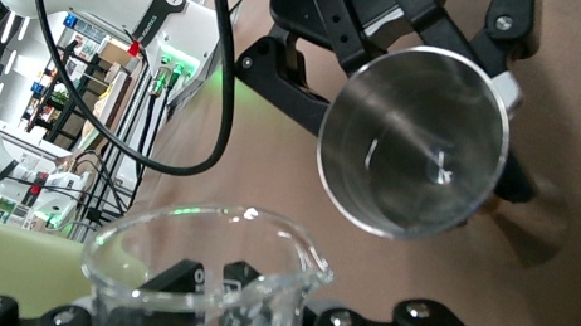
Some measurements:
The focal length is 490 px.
Operator: In the real world, how wide is the shiny metal cup?
A: 3.1 centimeters B: 5.9 centimeters
Robot: B
Operator: How far into the scene is the shiny metal cup, counting from the camera?
A: 34.2 centimeters B: 16.7 centimeters
Robot: B
